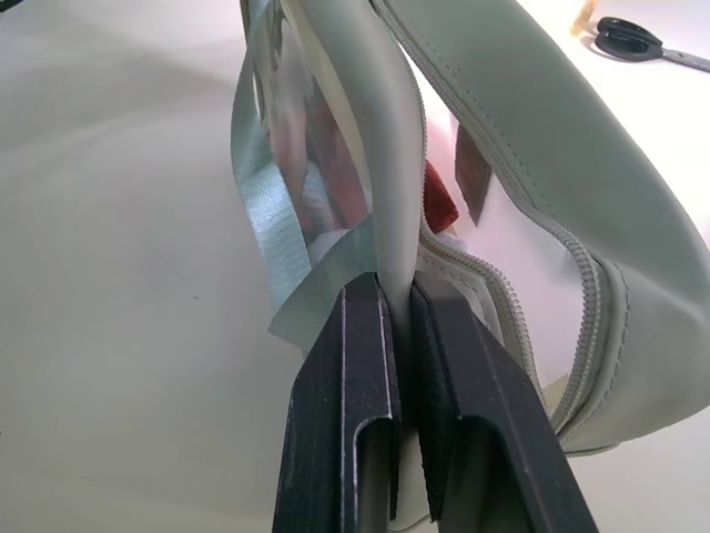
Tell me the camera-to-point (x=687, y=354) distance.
3.3 inches
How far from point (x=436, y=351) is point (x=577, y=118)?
2.9 inches
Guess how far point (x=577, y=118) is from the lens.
4.0 inches
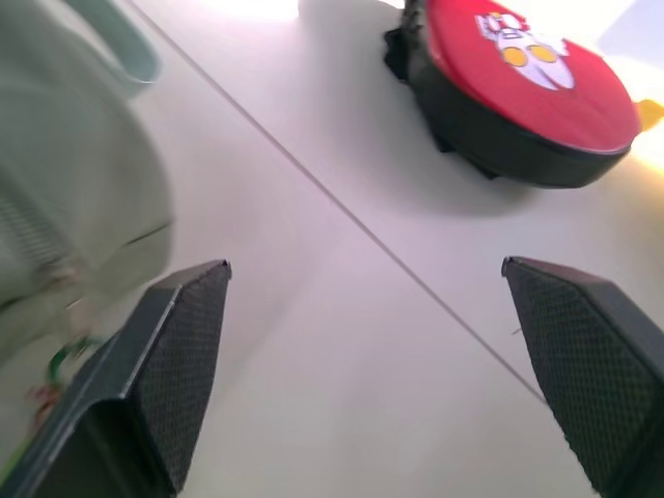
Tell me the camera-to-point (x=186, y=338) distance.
2.9 inches
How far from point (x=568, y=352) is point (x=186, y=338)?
2.8 inches
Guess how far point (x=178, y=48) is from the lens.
12.4 inches
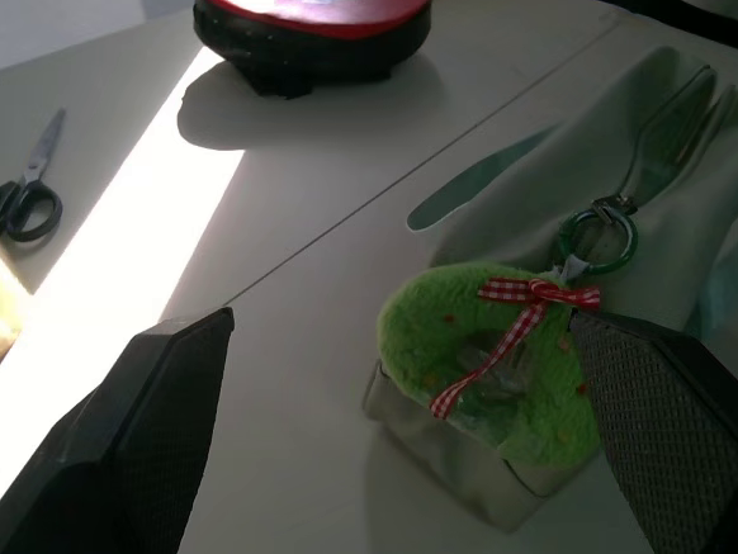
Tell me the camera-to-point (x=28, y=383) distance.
10.5 inches
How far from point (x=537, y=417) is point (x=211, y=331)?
4.3 inches
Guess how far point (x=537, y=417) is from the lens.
6.0 inches
